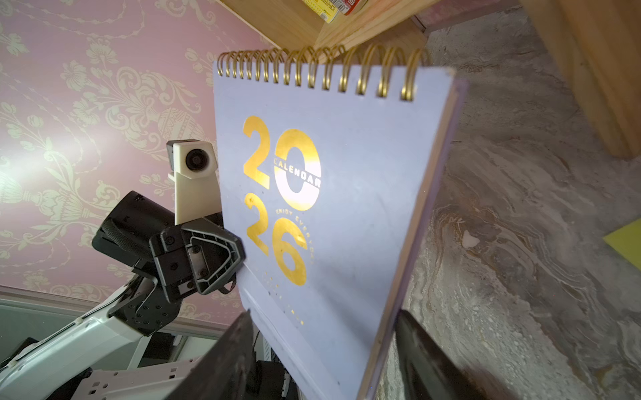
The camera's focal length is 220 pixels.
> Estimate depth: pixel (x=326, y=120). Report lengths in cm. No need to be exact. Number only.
9
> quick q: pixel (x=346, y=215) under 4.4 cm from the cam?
No.
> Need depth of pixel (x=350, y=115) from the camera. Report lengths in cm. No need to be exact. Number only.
8
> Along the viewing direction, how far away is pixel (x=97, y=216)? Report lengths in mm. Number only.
547
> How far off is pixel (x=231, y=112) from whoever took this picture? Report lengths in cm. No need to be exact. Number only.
14
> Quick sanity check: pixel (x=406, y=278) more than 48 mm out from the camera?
Yes.
